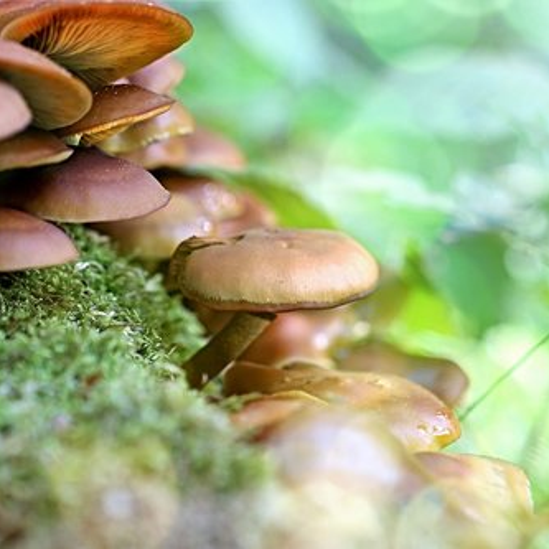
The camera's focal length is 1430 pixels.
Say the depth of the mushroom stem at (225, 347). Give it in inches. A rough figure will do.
10 inches.

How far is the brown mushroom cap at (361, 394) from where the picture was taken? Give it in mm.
249 millimetres.

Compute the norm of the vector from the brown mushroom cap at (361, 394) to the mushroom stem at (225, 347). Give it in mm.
31 millimetres.

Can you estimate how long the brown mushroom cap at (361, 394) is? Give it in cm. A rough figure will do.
4 centimetres.

